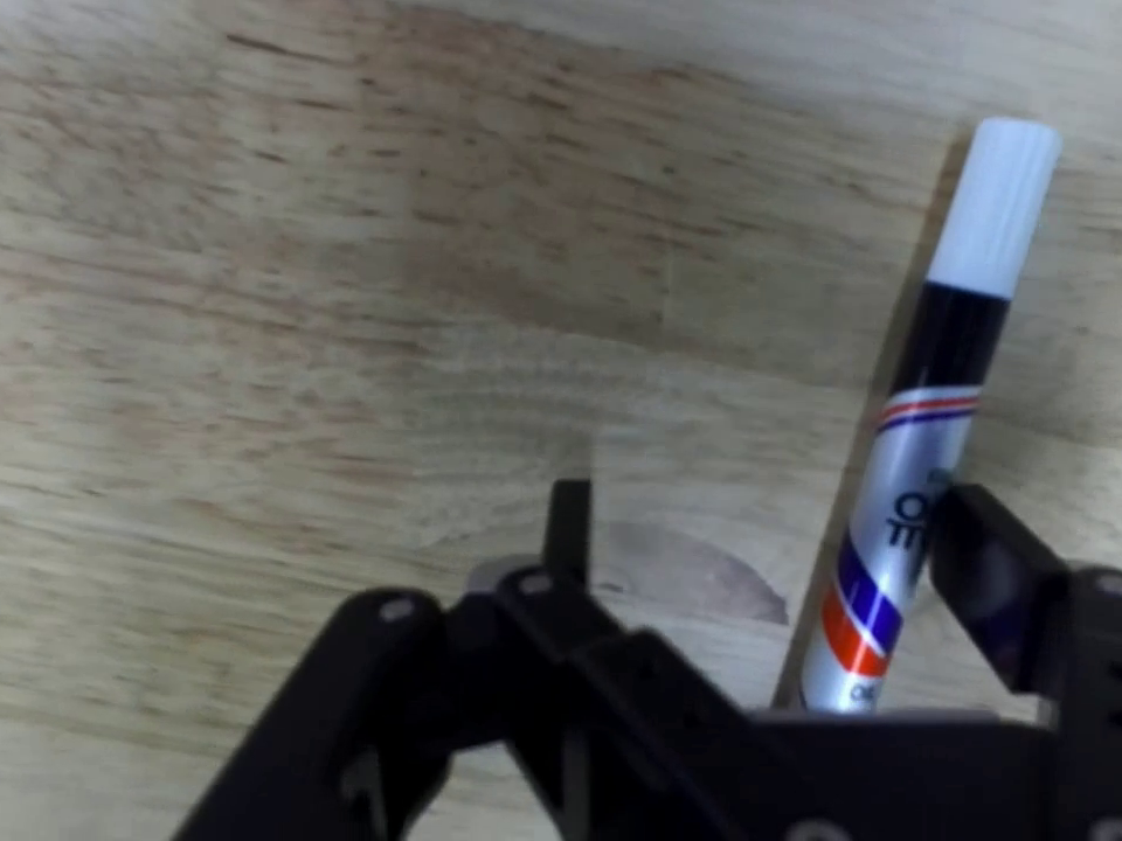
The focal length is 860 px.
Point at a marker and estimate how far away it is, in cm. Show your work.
Location: (969, 284)
Edge pixels: (886, 403), (968, 430)
Span in pixels = sqrt((968 - 886)^2 + (430 - 403)^2) = 86 px
True span: about 1.5 cm
Depth = focal length * true span / span in pixels = 860 * 1.5 / 86 = 15.0 cm
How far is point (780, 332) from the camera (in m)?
0.16
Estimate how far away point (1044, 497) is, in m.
0.17
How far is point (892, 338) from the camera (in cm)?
16.3
